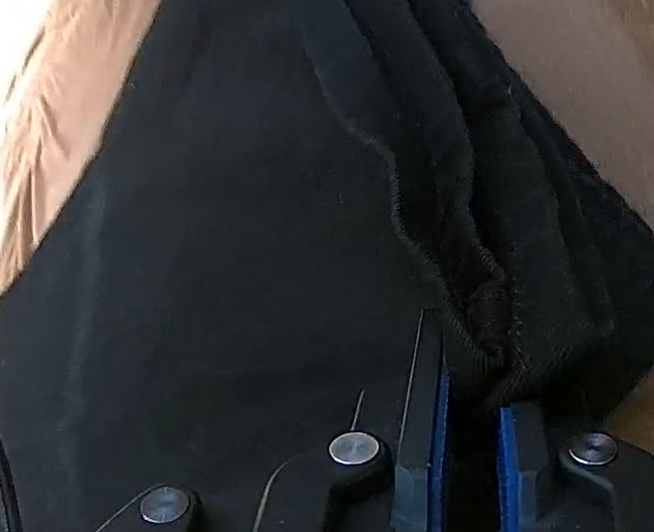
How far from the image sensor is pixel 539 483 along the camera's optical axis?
0.073m

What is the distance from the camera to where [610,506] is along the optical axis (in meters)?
0.066

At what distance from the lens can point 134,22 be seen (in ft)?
1.631

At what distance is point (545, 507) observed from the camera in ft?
0.230

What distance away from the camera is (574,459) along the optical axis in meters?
0.073

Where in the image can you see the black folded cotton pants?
(238, 256)

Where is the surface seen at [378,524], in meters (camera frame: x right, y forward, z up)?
(0.005, 0.070, -0.031)

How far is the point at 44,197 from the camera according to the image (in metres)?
0.539

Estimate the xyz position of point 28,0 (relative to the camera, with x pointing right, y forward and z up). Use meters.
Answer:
(-0.590, 1.006, 0.459)

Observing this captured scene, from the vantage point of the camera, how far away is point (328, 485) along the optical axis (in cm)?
7.3

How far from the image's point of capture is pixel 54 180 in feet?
1.746
